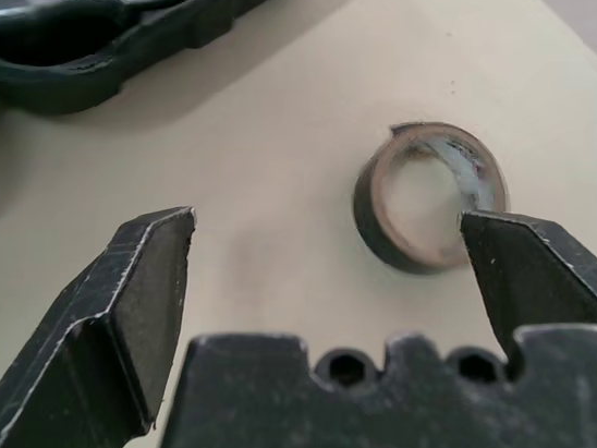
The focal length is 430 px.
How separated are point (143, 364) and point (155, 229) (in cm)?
2.4

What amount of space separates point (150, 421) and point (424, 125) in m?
0.121

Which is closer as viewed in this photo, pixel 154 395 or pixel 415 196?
pixel 154 395

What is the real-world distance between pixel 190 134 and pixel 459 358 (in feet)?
0.353

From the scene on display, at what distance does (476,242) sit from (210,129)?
0.087 meters

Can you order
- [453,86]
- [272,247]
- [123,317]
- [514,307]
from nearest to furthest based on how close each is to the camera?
[123,317]
[514,307]
[272,247]
[453,86]

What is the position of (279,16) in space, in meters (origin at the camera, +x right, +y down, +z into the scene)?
(-0.007, -0.076, 0.155)

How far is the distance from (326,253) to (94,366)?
0.282 feet

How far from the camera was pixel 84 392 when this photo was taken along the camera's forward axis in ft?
0.197

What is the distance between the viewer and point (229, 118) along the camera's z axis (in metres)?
0.142

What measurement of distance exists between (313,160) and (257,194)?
23 mm

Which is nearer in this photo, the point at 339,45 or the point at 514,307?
the point at 514,307

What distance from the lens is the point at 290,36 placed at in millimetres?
154

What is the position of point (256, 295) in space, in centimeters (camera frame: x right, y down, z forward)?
(-1.2, 2.1, 12.9)

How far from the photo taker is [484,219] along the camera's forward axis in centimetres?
9.5

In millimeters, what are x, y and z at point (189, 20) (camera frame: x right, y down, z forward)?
(-33, -62, 130)

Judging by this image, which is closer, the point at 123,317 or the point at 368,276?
the point at 123,317

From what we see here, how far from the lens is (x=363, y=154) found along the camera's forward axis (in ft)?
0.492

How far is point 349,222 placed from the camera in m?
0.143

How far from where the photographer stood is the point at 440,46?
16.8cm

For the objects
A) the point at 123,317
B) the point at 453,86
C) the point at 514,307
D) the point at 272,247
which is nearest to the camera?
the point at 123,317

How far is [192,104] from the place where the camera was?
5.53 inches

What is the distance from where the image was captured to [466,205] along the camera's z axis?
0.150 m
